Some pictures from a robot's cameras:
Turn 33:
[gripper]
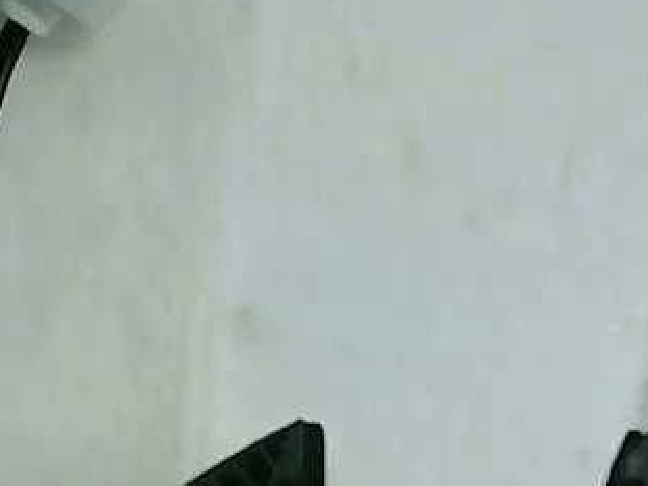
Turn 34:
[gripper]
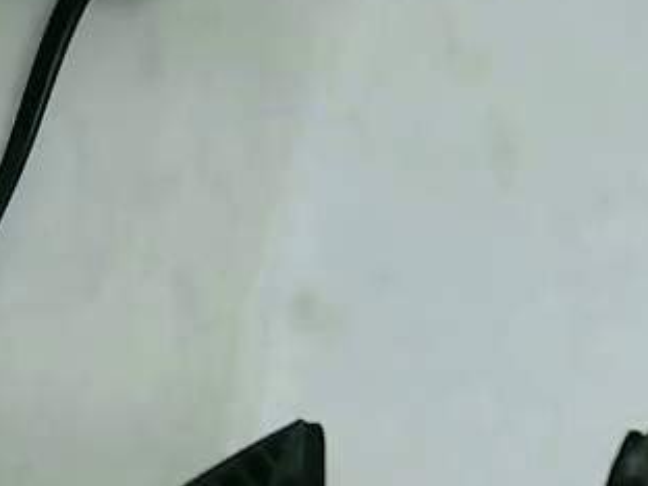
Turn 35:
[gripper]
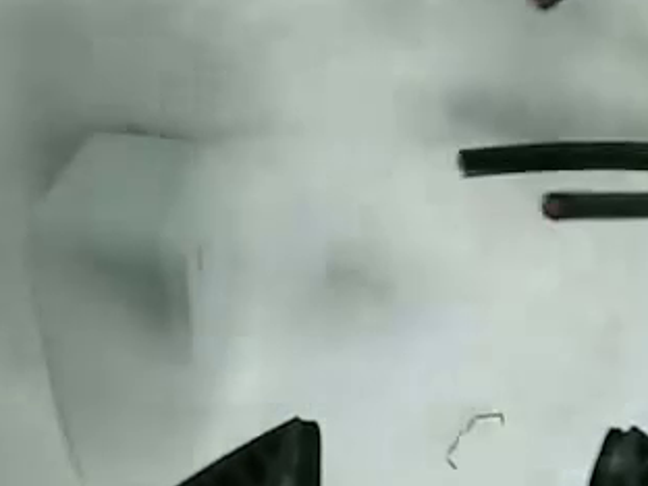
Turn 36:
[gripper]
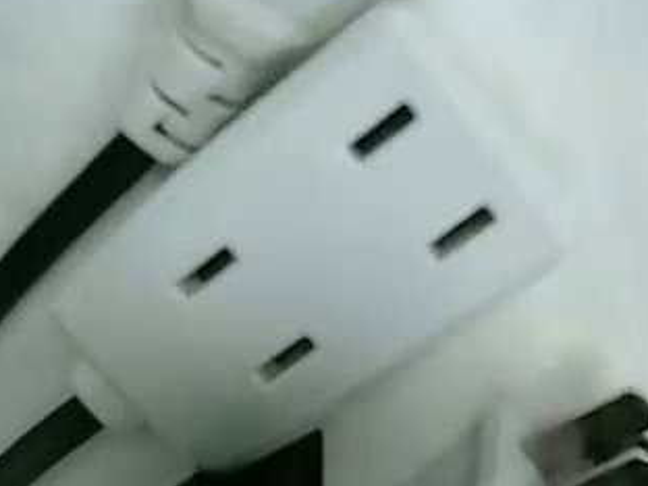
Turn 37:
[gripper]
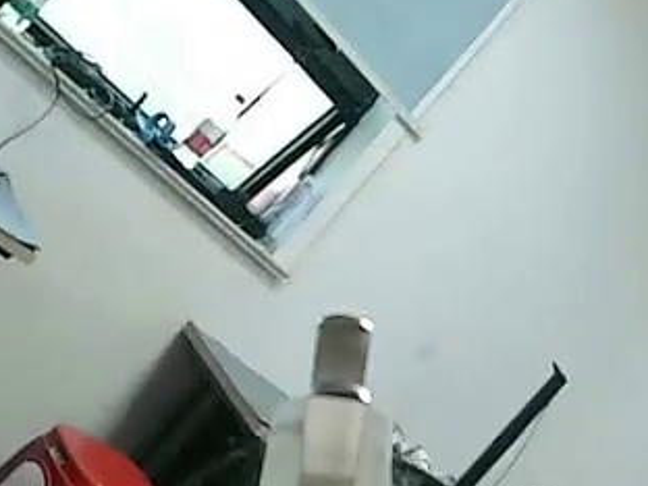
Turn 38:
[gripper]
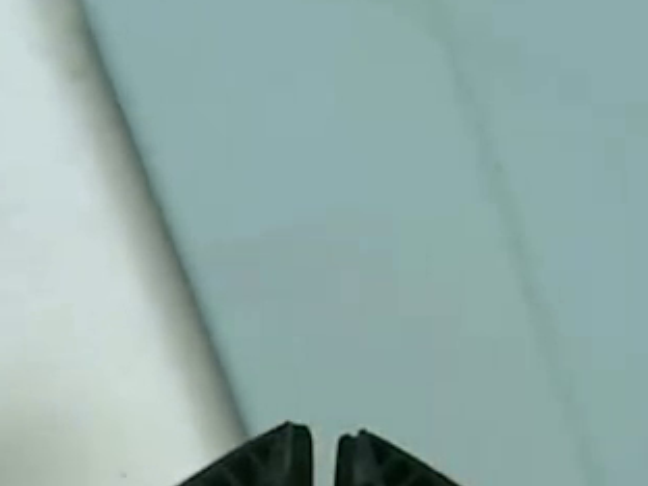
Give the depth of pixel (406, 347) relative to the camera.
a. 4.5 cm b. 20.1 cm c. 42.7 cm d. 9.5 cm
b.
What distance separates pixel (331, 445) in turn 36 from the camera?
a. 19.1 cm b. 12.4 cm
b.
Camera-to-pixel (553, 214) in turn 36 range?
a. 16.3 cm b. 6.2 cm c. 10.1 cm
c.
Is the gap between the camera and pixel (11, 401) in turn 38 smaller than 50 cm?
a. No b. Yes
b.
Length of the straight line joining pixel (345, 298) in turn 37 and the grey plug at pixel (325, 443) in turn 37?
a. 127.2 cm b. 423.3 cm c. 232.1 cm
c.
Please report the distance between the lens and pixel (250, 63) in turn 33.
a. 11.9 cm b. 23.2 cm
b.
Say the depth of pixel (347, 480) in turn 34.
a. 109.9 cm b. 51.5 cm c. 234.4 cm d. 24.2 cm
d.
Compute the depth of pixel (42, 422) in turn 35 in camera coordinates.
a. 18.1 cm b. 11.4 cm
a.
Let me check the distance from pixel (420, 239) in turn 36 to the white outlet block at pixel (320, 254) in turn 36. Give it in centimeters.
1.1 cm
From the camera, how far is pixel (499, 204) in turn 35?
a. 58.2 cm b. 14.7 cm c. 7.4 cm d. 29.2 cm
b.
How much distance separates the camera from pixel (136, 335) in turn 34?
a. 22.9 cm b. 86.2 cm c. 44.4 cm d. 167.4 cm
a.
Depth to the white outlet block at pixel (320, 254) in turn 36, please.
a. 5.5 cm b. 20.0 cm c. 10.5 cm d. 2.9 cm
c.
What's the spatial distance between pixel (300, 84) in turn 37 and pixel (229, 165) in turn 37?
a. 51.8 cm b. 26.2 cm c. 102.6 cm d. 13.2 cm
b.
